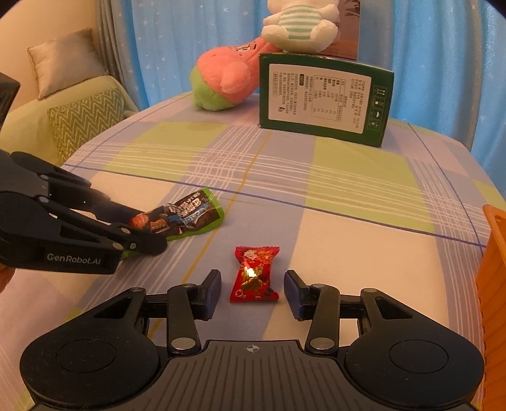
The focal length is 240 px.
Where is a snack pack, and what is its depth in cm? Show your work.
Position in the image: (189, 215)
Endpoints: (171, 203), (185, 237)
Apparent span = sqrt((185 - 171)^2 + (237 - 203)^2) = 37 px
Real span ≈ 3.3 cm
Distance = focal length * real span / apparent span = 240 * 3.3 / 37 = 21.4 cm
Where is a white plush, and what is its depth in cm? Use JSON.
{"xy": [297, 25], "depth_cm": 26.0}
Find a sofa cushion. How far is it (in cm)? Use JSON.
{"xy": [85, 116], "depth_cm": 81.2}
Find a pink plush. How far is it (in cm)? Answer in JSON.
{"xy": [228, 79], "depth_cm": 35.3}
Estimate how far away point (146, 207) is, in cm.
23.1
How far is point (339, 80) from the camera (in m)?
0.278
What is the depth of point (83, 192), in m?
0.161
